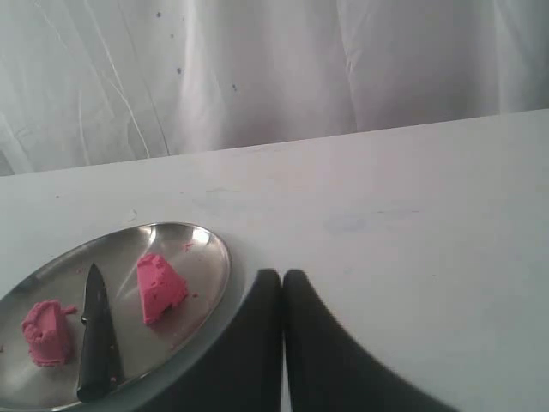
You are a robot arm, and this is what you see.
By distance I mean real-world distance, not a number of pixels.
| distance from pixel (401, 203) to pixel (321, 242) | 10.9 cm. |
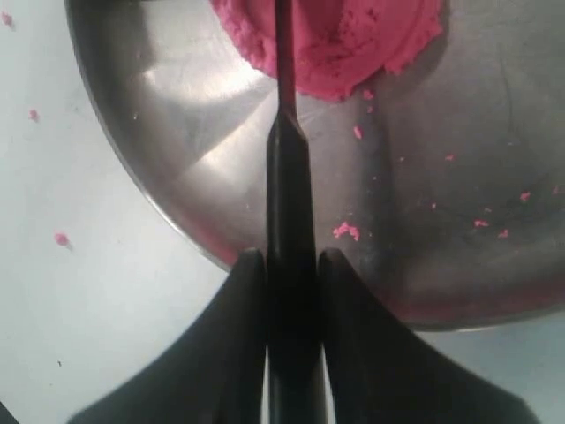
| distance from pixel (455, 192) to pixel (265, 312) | 7.5 cm. |
